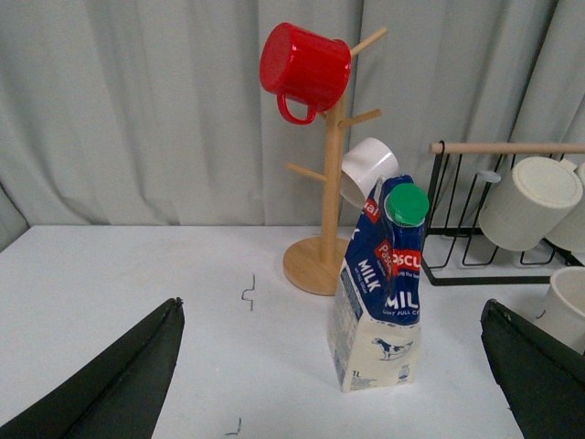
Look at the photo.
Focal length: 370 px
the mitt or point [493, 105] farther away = no mitt in view
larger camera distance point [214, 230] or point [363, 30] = point [214, 230]
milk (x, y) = [379, 289]
